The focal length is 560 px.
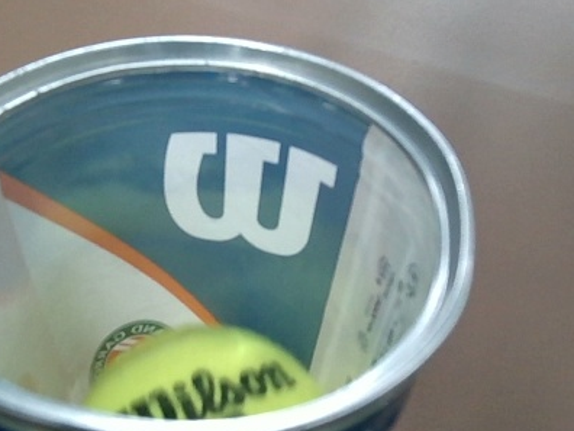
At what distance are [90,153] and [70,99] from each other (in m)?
0.013

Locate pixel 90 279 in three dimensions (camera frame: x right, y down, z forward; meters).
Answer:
(-0.052, 0.017, 0.145)

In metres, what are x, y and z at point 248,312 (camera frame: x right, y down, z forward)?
(-0.011, 0.028, 0.159)

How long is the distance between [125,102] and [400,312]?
0.076 meters

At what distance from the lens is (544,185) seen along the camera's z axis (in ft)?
1.251

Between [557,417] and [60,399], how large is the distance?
9.24 inches

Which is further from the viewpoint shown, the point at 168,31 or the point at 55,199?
the point at 168,31

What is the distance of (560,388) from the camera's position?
0.284m

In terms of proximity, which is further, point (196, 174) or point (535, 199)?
point (535, 199)

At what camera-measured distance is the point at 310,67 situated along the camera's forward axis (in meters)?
0.128

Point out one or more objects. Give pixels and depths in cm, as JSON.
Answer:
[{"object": "ball", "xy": [200, 382], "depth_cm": 14.4}, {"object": "can", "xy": [252, 182], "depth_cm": 13.9}]

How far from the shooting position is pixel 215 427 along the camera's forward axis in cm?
6.6

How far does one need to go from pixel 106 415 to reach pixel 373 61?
1.413 ft

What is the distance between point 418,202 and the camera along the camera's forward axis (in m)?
0.115

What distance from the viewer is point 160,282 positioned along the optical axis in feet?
0.507

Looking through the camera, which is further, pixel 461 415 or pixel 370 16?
pixel 370 16

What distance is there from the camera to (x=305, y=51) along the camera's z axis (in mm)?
463

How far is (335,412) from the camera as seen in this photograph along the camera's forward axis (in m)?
0.070
